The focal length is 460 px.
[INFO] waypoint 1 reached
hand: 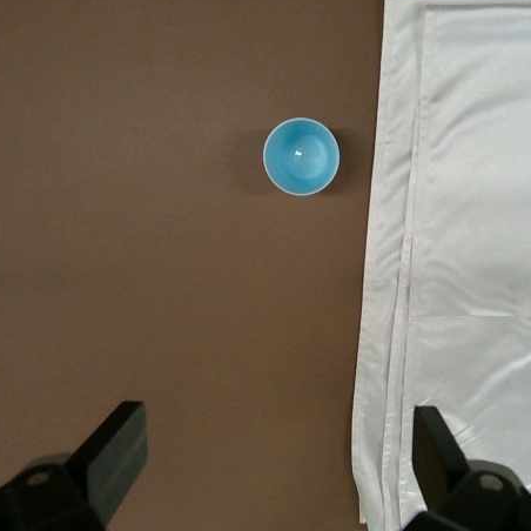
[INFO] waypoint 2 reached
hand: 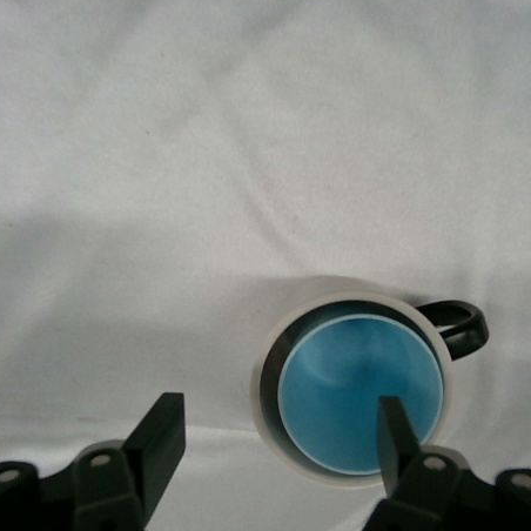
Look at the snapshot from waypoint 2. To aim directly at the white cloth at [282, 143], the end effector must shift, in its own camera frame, up.
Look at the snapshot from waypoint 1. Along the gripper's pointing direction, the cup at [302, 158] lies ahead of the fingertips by 37.8 centimetres.
